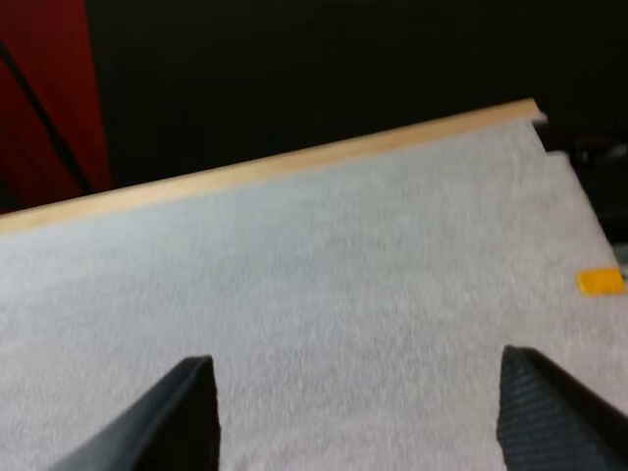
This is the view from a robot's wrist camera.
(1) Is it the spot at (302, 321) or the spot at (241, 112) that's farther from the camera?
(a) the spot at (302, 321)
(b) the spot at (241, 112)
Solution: (b) the spot at (241, 112)
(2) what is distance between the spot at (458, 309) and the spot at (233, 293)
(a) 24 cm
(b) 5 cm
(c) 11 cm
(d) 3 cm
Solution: (a) 24 cm
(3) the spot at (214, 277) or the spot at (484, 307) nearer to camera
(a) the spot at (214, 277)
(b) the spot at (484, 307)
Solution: (b) the spot at (484, 307)
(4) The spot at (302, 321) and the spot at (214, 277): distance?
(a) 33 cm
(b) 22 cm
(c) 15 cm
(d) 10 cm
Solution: (c) 15 cm
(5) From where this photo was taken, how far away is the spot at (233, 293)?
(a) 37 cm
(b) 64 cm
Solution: (b) 64 cm
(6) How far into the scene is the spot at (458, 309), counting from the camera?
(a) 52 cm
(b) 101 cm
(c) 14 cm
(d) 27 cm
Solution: (a) 52 cm
